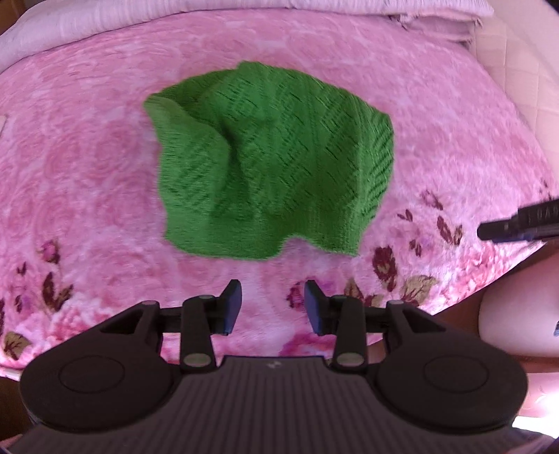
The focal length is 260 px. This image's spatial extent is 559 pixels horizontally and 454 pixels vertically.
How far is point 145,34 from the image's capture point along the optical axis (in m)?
0.490

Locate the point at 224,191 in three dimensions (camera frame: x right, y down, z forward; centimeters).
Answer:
(-6.5, -4.4, 33.1)

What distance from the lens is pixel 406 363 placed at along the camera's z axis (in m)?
0.056

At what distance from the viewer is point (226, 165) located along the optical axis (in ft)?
1.043

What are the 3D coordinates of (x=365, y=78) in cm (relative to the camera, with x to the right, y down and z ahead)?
(20.8, -33.8, 50.8)

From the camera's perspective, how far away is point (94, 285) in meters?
0.282

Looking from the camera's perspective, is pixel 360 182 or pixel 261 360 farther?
pixel 360 182

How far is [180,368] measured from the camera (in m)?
0.059

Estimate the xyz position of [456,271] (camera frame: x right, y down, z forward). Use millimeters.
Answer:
(304, 78, 355)

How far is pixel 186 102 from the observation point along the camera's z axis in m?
0.336

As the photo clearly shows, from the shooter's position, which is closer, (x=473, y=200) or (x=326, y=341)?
(x=326, y=341)

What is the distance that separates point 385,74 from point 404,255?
18.19 inches

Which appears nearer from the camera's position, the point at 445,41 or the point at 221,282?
the point at 221,282

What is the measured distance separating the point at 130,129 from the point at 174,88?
10.7cm

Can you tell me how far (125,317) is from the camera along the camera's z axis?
0.262ft

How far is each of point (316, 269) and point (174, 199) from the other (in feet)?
0.636

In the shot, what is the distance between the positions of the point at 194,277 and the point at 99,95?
44.4 cm

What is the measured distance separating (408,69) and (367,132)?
0.451 m

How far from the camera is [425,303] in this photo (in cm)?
33.3

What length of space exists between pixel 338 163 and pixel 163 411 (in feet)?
1.109

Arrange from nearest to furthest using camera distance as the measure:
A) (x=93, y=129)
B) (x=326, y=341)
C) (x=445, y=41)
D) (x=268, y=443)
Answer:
(x=268, y=443) → (x=326, y=341) → (x=93, y=129) → (x=445, y=41)

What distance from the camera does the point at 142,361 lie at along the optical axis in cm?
5.7

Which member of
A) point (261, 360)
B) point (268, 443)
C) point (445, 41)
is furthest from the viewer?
point (445, 41)
